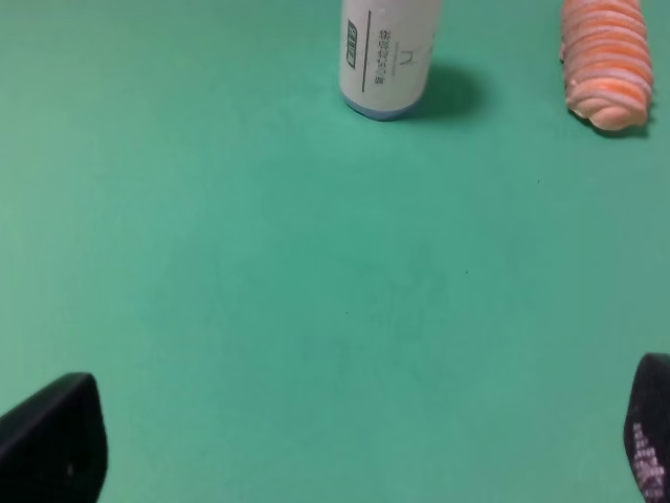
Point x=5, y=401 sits 34.7 cm from the camera.
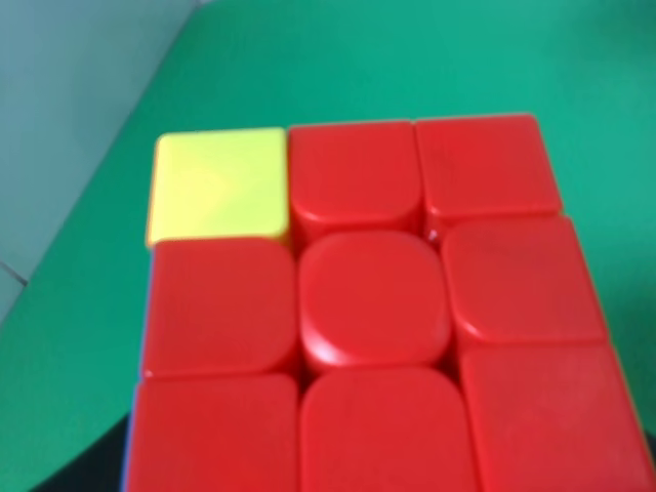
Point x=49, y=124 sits 55.8 cm from the camera.
